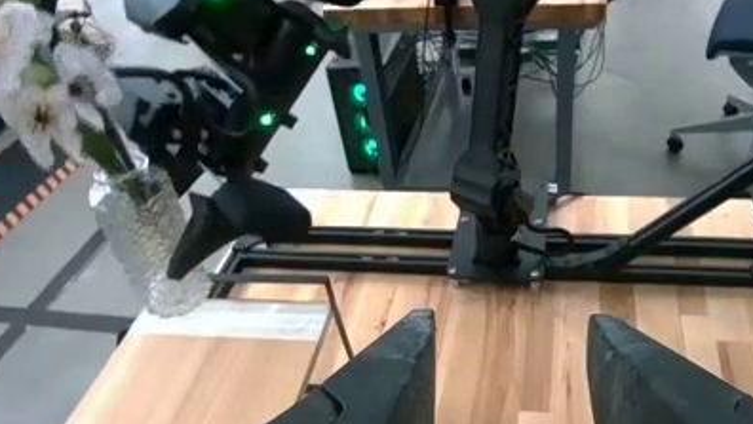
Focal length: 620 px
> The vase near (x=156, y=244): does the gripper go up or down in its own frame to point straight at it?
down
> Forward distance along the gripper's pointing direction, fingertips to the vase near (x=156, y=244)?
approx. 314 mm
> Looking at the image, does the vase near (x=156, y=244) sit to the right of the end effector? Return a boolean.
false
